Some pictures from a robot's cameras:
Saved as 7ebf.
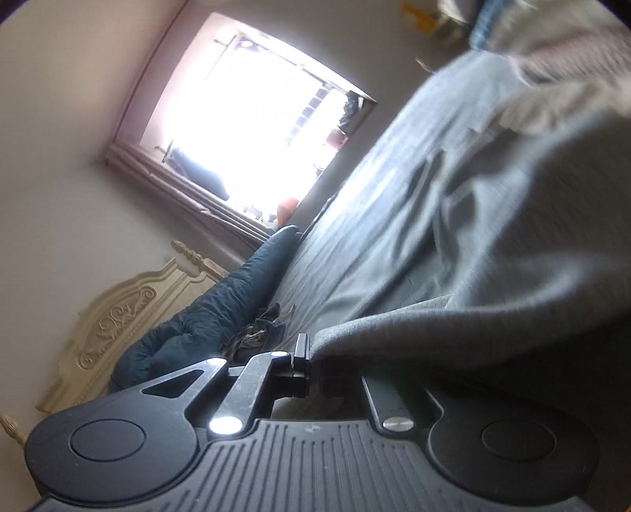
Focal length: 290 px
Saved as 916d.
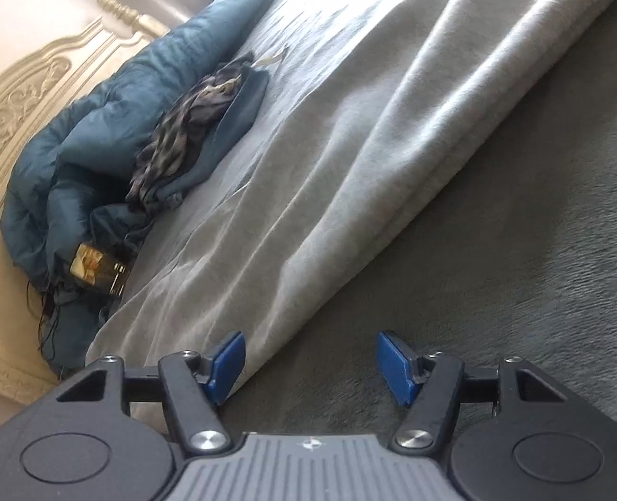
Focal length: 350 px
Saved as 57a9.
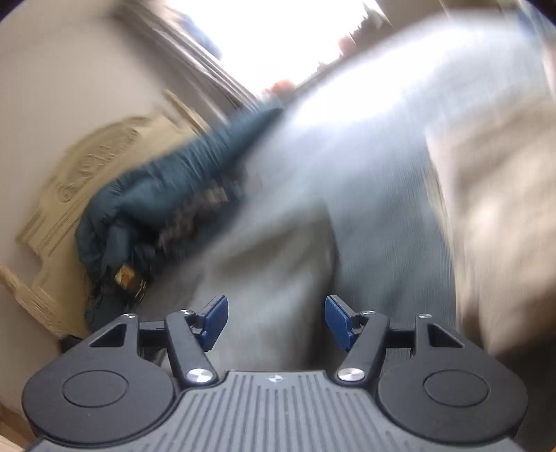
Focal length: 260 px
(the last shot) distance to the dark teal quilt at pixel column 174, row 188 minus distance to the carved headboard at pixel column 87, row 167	-0.2 m
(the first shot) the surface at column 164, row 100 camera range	2.1 m
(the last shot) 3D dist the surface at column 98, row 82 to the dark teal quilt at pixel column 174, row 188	1.4 m
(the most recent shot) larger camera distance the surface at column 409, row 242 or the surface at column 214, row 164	the surface at column 214, row 164
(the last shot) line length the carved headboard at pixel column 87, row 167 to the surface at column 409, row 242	1.6 m
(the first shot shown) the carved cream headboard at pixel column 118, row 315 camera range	1.3 m
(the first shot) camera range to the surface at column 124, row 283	1.4 m
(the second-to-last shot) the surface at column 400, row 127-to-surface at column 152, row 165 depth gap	0.5 m
